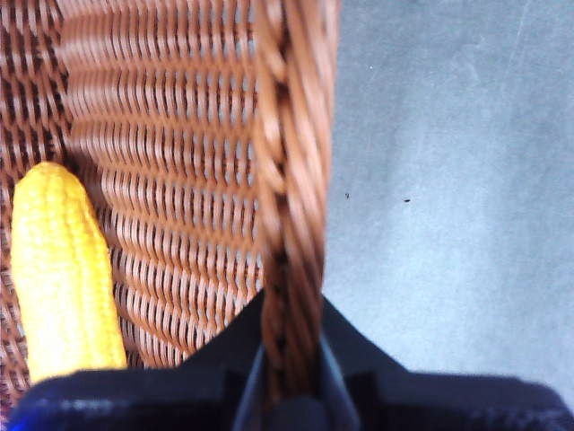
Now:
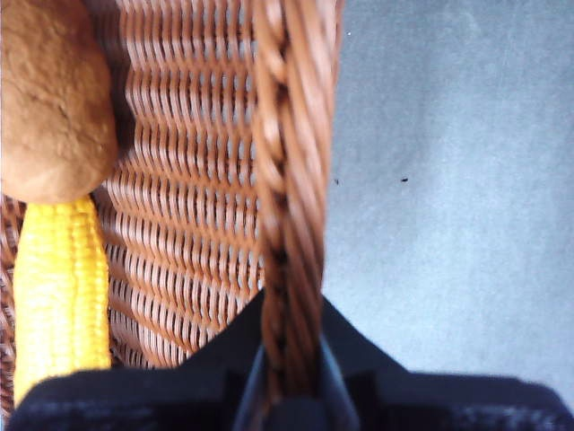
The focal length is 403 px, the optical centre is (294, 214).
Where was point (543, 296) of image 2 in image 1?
[516, 314]
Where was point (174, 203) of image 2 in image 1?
moved
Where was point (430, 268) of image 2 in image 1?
[422, 282]
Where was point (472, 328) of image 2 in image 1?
[455, 340]
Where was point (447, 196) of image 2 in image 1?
[442, 218]
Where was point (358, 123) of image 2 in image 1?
[371, 145]
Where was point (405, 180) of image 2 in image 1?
[408, 200]
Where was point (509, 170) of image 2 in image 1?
[495, 201]
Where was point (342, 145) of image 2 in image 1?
[355, 164]
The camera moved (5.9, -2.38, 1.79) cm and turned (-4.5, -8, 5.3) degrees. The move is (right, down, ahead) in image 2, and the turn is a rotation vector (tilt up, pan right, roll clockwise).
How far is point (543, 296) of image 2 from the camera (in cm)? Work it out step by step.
Same point in image 1: (516, 314)
Lens distortion: small
Without the rotation = (516, 314) rotated by (4.5, 8, -5.3) degrees = (600, 264)
Parallax in x = 600 - 543 = 57 px
Pixels from centre = 600 - 294 = 306 px
Depth = (focal length × move right - pixels from centre × move ahead) / parallax = (403 × 5.9 - 306 × 1.79) / 57 = (2377.7 - 547.74) / 57 = 1829.96 / 57 = 32.1 cm
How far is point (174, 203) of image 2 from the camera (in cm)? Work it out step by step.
Same point in image 1: it moved, so can't triangulate
Depth by eye ≈ 19.1 cm
